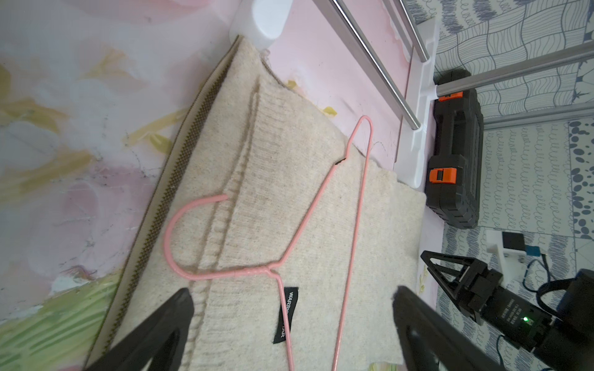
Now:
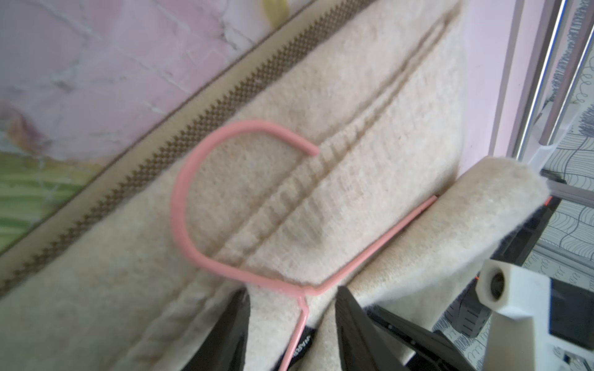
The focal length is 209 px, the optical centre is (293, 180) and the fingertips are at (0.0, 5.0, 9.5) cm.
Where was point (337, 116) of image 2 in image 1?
[222, 174]
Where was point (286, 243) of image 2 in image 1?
[234, 249]
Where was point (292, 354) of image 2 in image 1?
[286, 308]
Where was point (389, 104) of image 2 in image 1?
[250, 149]
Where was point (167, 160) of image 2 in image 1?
[150, 247]
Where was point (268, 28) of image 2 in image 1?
[165, 157]
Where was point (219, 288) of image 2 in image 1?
[208, 291]
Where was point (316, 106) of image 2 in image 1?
[206, 179]
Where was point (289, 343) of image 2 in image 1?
[280, 301]
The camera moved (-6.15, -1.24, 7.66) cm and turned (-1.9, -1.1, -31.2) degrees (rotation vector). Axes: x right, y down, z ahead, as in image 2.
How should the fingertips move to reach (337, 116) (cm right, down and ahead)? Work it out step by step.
Same point in image 1: (222, 174)
Lens distortion: small
Without the rotation = (222, 174) rotated by (1.9, 1.1, 31.2) degrees = (241, 133)
Disparity in x = 241 − 337 = -96 px
Pixels from centre = 241 − 293 = -52 px
Depth = (focal length × move right − pixels from centre × move ahead) / disparity = (209 × (-6.15) − (-52) × 7.66) / (-96) = (-1285.35 − (-398.32)) / (-96) = -887.03 / (-96) = 9.2 cm
Right of the camera ≈ 1.9 cm
Down from the camera ≈ -2.7 cm
From the fingertips = (right, down, depth) − fingertips = (1.9, -2.7, 9.2) − (0.0, 5.0, 9.5) = (1.9, -7.7, -0.3) cm
Between the fingers? no
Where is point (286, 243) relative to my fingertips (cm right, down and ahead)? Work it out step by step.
Same point in image 1: (234, 249)
Lens distortion: small
Without the rotation = (234, 249) rotated by (1.9, 1.1, 31.2) degrees = (214, 203)
Disparity in x = 214 − 286 = -72 px
Pixels from centre = 214 − 293 = -79 px
Depth = (focal length × move right − pixels from centre × move ahead) / disparity = (209 × (-6.15) − (-79) × 7.66) / (-72) = (-1285.35 − (-605.14)) / (-72) = -680.21 / (-72) = 9.4 cm
Right of the camera ≈ -0.3 cm
Down from the camera ≈ 2.7 cm
From the fingertips = (right, down, depth) − fingertips = (-0.3, 2.7, 9.4) − (0.0, 5.0, 9.5) = (-0.3, -2.3, -0.1) cm
Between the fingers? no
